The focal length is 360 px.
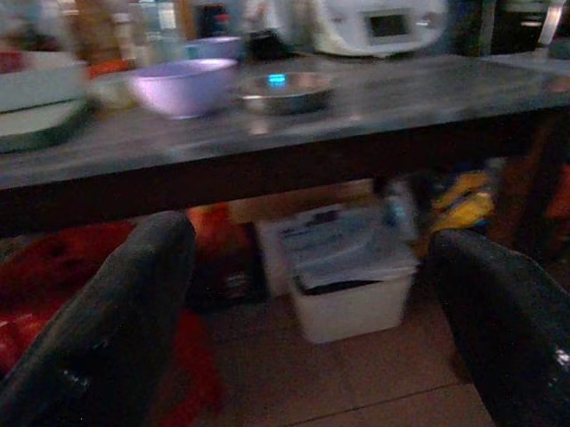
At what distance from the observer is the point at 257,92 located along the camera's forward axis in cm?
53.5

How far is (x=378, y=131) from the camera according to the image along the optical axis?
43.3cm

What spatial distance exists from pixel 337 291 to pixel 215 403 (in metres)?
0.400

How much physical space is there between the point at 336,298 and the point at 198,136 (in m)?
0.609

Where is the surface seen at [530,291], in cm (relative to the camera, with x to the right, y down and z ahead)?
(4.6, 1.5, 6.8)

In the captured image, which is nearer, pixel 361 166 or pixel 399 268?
pixel 361 166

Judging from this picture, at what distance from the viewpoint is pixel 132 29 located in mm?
814

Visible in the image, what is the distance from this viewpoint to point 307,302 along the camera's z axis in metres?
0.899

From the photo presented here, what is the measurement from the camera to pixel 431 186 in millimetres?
1022

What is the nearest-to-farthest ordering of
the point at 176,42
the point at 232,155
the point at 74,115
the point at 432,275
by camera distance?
the point at 432,275 → the point at 232,155 → the point at 74,115 → the point at 176,42

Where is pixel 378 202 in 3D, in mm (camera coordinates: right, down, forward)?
(272, -33, 1088)

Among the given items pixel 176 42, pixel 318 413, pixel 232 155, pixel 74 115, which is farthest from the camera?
pixel 318 413

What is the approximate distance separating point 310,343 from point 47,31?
1009 millimetres

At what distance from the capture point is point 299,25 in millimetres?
961

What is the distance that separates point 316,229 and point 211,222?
0.992 ft

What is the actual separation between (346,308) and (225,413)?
0.390 meters

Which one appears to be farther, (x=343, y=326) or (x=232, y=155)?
(x=343, y=326)

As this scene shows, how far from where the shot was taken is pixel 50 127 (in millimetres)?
434

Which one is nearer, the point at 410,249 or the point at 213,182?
the point at 213,182

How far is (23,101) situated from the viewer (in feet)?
1.721

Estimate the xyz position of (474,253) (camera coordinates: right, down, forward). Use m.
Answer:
(0.043, 0.009, 0.083)

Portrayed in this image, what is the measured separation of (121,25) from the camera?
2.740ft

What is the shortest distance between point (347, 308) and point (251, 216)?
1.189 feet
